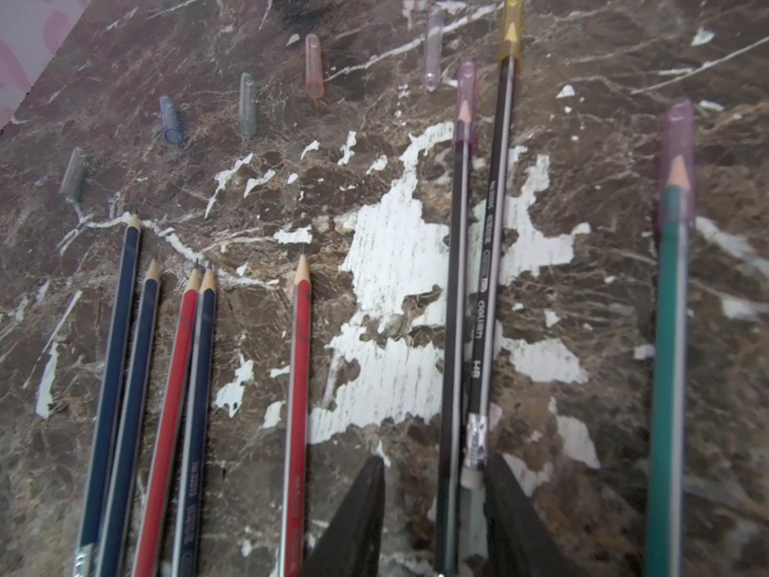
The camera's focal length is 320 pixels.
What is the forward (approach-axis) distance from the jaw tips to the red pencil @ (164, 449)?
roughly 1.1 in
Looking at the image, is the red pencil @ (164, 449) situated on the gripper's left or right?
left
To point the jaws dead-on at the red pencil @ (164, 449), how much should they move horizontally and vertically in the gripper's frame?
left by 4.3 in, down by 1.0 in
